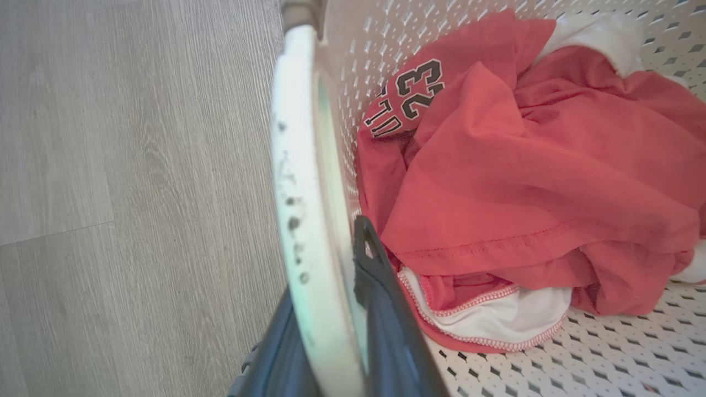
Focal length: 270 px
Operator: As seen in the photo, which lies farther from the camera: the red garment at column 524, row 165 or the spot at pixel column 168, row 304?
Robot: The spot at pixel column 168, row 304 lies farther out.
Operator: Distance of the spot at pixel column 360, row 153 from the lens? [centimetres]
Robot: The depth is 16.8 centimetres.
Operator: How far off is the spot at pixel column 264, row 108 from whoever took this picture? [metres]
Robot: Maybe 0.381 metres.
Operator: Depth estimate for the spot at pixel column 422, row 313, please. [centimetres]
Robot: Looks like 15.3 centimetres.
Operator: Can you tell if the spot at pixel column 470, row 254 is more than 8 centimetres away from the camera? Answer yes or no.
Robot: Yes
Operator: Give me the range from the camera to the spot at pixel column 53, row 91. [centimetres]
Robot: Roughly 37.3 centimetres from the viewpoint.
